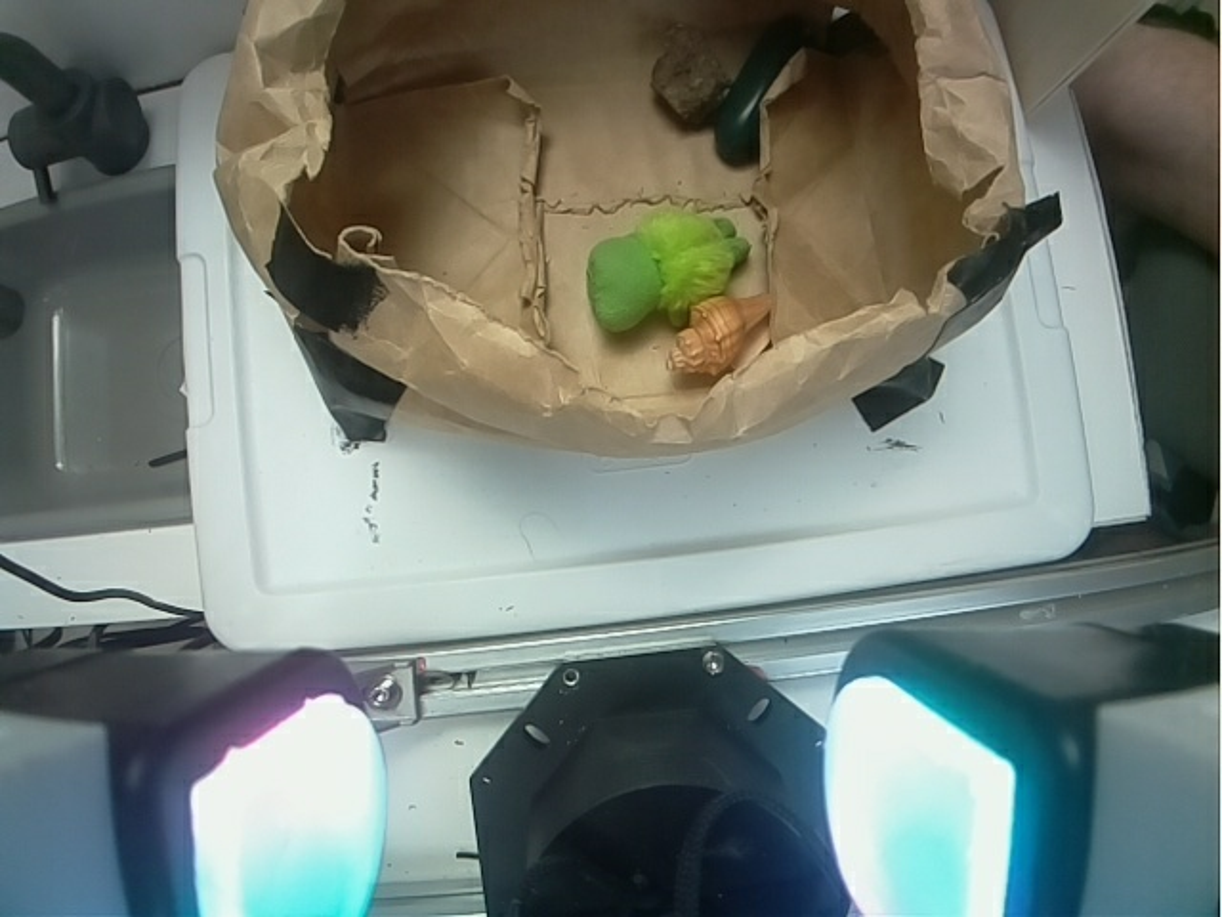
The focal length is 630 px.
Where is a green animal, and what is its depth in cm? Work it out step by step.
Pixel: (657, 270)
Opposite edges: (642, 223), (688, 312)
Size in the image = √((688 − 642)² + (312 − 223)²) = 100 px
Actual size ≈ 4.2 cm
Distance from the camera = focal length × actual size / size in the image = 630 × 4.2 / 100 = 26.5 cm
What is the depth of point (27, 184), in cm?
30.2
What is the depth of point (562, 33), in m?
0.28
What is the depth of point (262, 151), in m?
0.18
